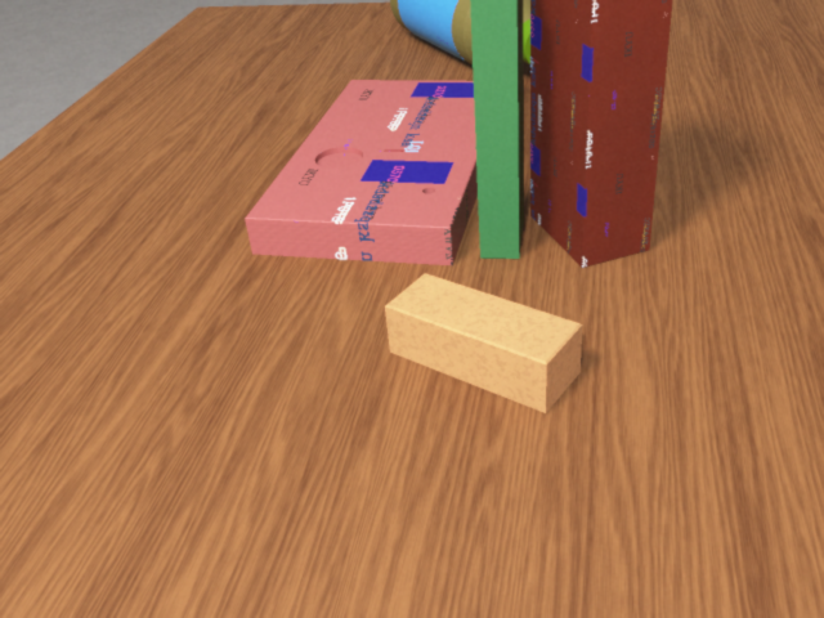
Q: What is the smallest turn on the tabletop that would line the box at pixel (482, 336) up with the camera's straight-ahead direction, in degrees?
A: 51
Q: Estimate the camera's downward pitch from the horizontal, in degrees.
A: 35
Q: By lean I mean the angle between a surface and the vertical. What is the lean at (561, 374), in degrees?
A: 0
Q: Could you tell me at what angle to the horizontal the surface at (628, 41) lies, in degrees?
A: 90
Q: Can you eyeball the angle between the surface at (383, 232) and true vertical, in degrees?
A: 1
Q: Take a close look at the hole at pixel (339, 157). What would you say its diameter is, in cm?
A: 2.7
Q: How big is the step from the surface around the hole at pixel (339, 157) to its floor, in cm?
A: 0.3
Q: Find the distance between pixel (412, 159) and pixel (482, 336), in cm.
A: 17.2
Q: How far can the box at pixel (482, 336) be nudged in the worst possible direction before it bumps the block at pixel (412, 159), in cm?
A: 4.5
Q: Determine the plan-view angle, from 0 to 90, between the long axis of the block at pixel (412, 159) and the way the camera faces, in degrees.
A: 16
